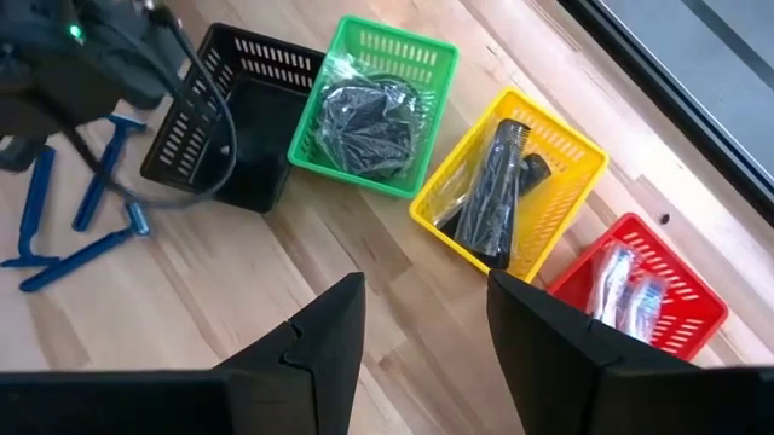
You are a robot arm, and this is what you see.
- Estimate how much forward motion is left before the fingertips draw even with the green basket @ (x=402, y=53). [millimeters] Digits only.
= 312
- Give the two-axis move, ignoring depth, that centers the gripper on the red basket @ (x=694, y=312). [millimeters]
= right 246, then down 136
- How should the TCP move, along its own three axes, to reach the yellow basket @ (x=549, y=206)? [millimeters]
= right 137, then down 65, then forward 259
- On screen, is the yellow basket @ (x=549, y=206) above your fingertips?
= yep
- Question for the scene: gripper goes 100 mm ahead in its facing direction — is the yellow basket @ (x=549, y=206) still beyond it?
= yep
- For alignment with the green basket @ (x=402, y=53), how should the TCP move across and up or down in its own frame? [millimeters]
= left 3, then up 72
